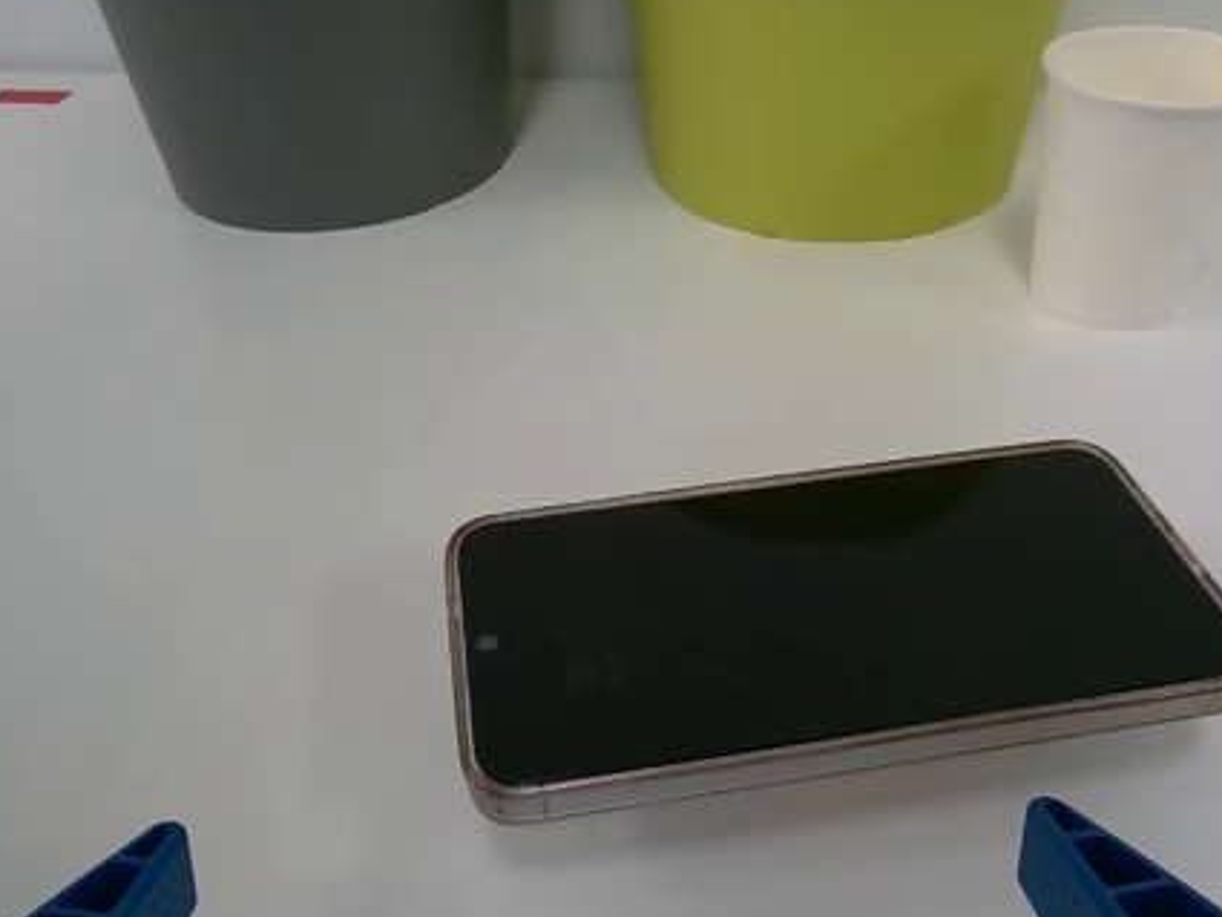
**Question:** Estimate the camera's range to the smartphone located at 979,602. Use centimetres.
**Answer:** 24.0

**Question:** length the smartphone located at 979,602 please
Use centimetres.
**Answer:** 16.3

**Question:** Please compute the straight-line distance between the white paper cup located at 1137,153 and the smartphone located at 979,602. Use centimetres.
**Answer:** 18.0

